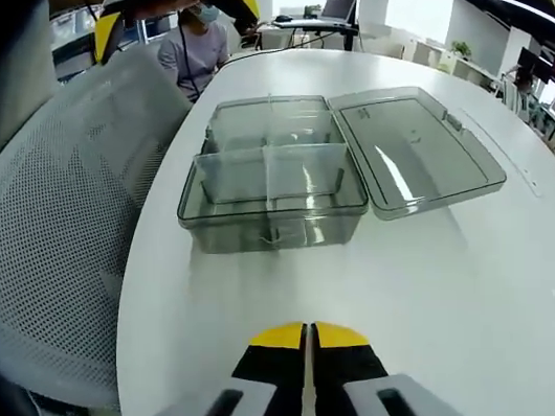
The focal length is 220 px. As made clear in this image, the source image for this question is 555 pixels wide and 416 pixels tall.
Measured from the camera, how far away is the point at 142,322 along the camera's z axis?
0.127 metres

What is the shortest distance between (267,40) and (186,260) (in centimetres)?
260.1

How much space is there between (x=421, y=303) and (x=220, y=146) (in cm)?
21.8

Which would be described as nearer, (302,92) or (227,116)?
(227,116)

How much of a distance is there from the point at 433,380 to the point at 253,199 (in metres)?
0.201

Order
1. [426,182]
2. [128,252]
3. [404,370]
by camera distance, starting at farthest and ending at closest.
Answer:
[128,252], [426,182], [404,370]

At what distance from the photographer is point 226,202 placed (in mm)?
188

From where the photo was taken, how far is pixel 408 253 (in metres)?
0.148

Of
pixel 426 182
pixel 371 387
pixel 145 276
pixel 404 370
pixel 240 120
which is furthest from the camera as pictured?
pixel 240 120

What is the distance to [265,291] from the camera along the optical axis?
0.140m

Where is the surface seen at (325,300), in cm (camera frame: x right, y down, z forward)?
(3.0, 6.1, 13.3)

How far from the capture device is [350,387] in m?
0.053

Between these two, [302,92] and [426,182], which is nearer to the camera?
[426,182]

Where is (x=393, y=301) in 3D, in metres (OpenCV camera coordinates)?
(0.078, 0.064, 0.126)

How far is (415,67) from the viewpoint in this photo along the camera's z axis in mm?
589

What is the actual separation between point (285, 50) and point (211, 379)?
842 millimetres

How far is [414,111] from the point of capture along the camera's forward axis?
182mm

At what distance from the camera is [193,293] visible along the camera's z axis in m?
0.141

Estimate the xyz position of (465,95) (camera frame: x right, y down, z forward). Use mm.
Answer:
(594, -391, 451)

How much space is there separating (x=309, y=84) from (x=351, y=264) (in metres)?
0.360

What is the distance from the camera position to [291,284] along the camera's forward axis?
0.466 feet

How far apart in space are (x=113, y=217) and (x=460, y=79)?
125.8 cm

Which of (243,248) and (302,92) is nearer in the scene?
(243,248)
